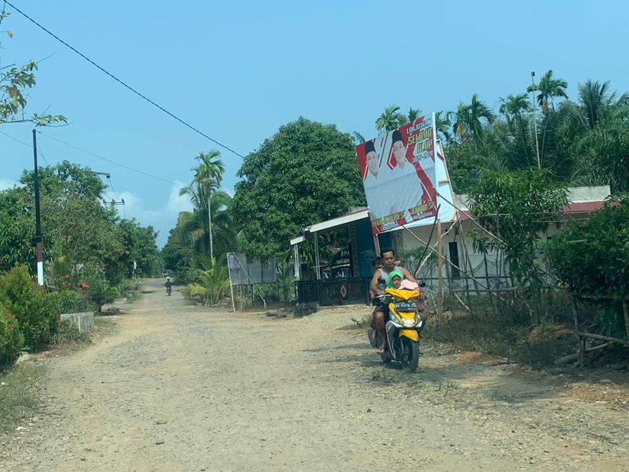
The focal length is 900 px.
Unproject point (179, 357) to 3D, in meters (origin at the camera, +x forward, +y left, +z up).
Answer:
(16.92, 2.56, -2.28)

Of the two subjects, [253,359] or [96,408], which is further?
[253,359]

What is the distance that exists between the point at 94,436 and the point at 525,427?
166 inches

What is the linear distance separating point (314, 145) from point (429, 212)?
1770 cm

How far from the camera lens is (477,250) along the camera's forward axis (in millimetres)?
15186

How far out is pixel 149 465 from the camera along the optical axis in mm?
7732

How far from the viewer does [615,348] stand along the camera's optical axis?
10.9m

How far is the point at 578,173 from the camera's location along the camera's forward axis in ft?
104

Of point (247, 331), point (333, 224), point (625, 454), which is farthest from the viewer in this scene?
point (333, 224)

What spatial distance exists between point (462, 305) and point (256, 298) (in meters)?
22.7

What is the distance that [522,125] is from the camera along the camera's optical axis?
3416cm

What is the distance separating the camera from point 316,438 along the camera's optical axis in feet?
27.5

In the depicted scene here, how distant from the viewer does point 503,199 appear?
14.0 meters

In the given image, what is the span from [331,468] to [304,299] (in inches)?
933

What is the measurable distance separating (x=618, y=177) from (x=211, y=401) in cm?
1030

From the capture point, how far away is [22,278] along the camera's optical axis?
18281 millimetres

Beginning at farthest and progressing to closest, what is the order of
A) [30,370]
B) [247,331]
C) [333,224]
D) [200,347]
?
1. [333,224]
2. [247,331]
3. [200,347]
4. [30,370]

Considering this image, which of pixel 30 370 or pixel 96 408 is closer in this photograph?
pixel 96 408

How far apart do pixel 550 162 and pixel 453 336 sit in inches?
788

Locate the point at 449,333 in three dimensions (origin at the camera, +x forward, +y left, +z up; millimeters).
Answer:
(15286, -2235, -1606)

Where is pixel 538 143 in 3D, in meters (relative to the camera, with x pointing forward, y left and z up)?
(33.29, -8.12, 3.40)

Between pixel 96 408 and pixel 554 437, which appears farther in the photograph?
pixel 96 408

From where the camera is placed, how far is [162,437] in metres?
8.91
